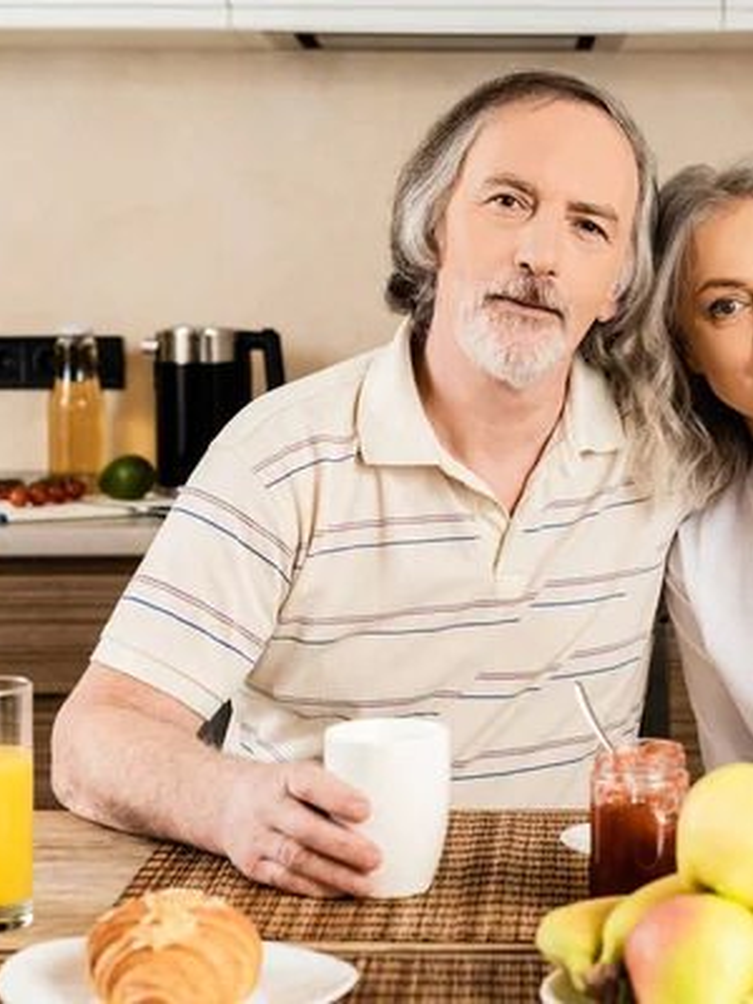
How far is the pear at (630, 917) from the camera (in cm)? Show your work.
Opposite edges: (597, 965), (688, 881)
Physical span ≈ 6.9 cm
Apparent span = √((688 − 597)² + (965 − 881)²) = 124 px
Focal length ≈ 2000 px
Depth = focal length × physical span / apparent span = 2000 × 6.9 / 124 = 111.3 cm
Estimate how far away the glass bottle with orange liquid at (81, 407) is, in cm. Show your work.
Opposite edges: (79, 330), (79, 479)
Physical span ≈ 24.5 cm
Apparent span = 479 − 330 = 149 px
Depth = focal length × physical span / apparent span = 2000 × 24.5 / 149 = 328.9 cm
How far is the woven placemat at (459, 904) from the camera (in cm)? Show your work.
Opposite edges: (131, 881), (586, 881)
Physical span ≈ 31.7 cm
Apparent span = 586 − 131 = 455 px
Depth = focal length × physical span / apparent span = 2000 × 31.7 / 455 = 139.3 cm
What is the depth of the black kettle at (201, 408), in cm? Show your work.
Opposite edges: (171, 327), (171, 492)
Physical span ≈ 26.3 cm
Apparent span = 492 − 327 = 165 px
Depth = focal length × physical span / apparent span = 2000 × 26.3 / 165 = 318.8 cm
